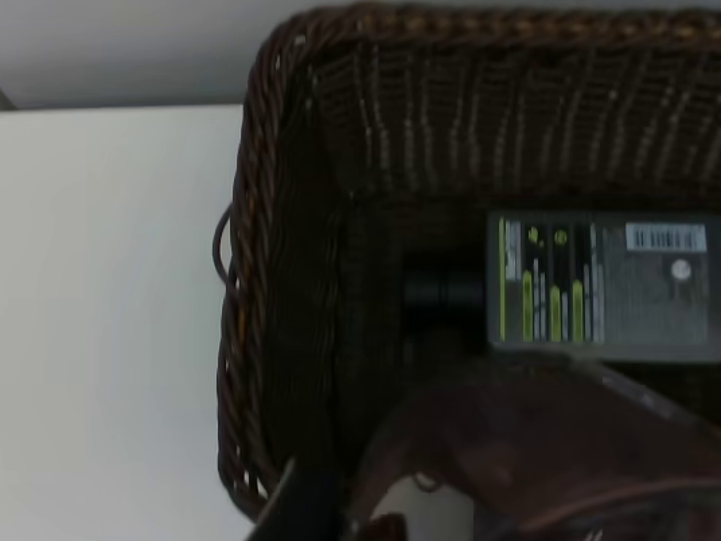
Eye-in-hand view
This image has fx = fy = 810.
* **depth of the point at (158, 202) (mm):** 394
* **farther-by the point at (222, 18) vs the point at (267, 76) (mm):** 79
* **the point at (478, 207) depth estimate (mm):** 379
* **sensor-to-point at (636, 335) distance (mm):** 328
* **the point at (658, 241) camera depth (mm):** 337
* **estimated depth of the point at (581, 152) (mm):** 363
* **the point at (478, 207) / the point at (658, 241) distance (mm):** 81
